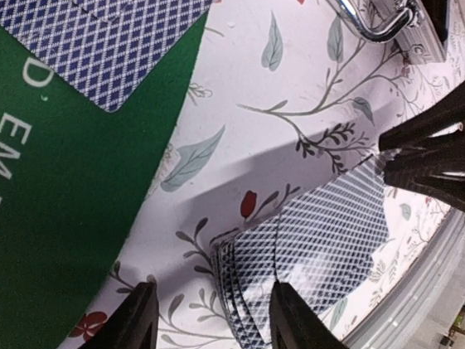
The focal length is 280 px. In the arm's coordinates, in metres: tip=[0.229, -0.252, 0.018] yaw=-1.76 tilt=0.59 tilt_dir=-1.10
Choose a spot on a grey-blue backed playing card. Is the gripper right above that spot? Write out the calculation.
Grey-blue backed playing card: pixel (104, 58)
Spot straight below the gripper: (196, 277)
Gap right in the picture ≈ -0.034 m
Gap up in the picture ≈ 0.080 m
Picture right, in the arm's axes = (cos(yaw), sin(yaw)) = (cos(-1.76), sin(-1.76)) = (-0.188, -0.982)
Picture up, in the arm's axes = (-sin(yaw), cos(yaw)) = (0.982, -0.188)
Move = gap right · picture right + gap up · picture up = -0.034 · (-0.188, -0.982) + 0.080 · (0.982, -0.188) = (0.085, 0.018) m
Goal = tip + move = (0.229, -0.252) + (0.085, 0.018) = (0.314, -0.234) m
Length of the move = √(0.085² + 0.018²) = 0.087 m
Lined up (within 0.02 m)? 0.087 ≥ 0.02, so no
